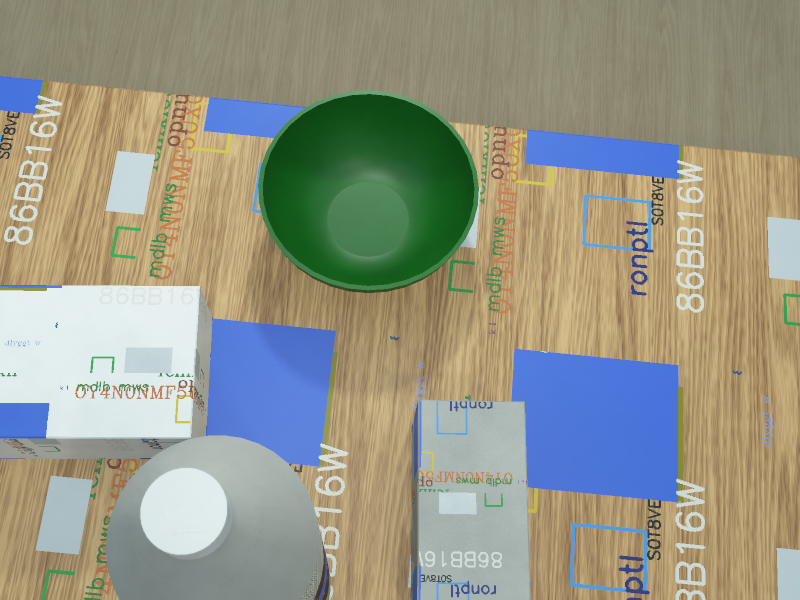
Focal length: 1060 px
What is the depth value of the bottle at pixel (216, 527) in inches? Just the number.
14.4
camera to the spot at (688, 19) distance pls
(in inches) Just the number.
64.7
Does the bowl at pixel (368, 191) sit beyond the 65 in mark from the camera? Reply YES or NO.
NO
